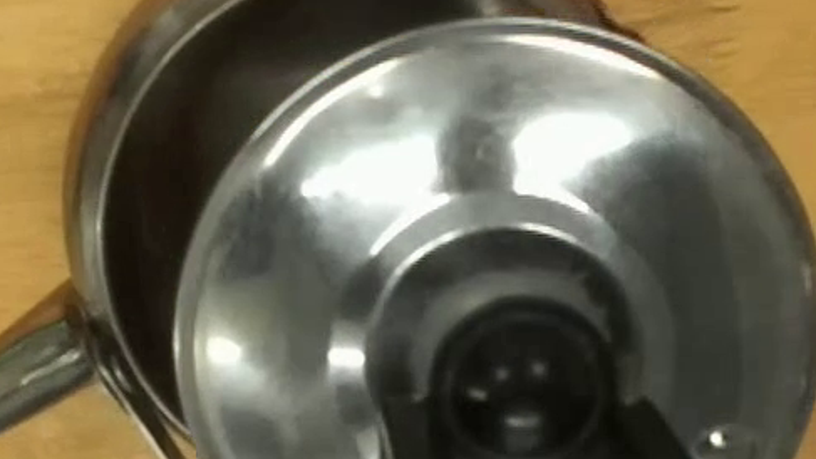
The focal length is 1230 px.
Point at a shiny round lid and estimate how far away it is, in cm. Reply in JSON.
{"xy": [500, 165], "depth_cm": 16.9}
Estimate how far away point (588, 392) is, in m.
0.161
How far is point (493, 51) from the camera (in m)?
0.167
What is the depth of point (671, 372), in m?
0.174
